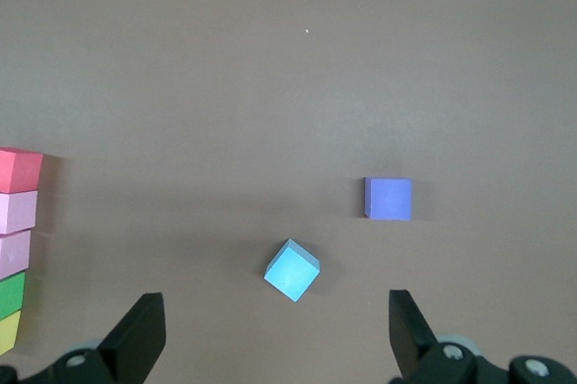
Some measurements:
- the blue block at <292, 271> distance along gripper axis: 38.1cm
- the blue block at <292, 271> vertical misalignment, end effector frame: 15.0cm down
